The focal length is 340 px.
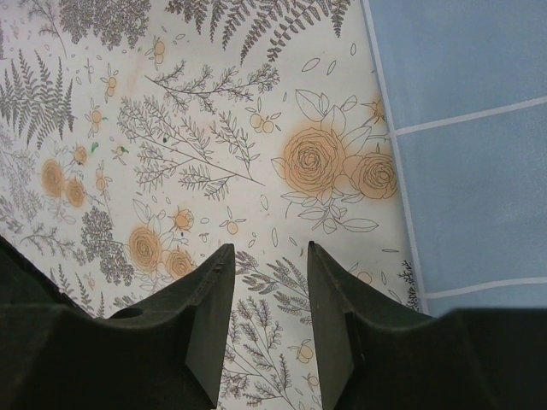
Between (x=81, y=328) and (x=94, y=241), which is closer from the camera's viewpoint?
(x=81, y=328)

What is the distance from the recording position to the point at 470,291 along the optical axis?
6.49 inches

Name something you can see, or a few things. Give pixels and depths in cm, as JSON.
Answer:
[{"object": "floral cloth", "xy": [269, 248], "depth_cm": 23.0}]

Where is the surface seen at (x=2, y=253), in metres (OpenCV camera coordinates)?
(-0.345, 0.057, 0.423)

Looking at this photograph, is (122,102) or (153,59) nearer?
(153,59)

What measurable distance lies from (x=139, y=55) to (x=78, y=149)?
0.383ft

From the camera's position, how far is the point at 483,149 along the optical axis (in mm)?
158

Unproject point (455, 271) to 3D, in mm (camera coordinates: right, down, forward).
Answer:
(90, 31, 165)

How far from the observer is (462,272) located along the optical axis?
16.5 centimetres

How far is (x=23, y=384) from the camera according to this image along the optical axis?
0.030 metres

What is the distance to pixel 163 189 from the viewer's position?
0.271m

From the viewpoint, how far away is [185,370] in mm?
68

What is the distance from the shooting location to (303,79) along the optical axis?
0.669 ft

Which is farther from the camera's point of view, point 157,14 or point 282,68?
point 157,14

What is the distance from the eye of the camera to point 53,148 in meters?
0.340

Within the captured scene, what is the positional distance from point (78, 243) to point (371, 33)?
325mm

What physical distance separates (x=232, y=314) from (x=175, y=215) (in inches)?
3.53

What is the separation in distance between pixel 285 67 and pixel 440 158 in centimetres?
10.8
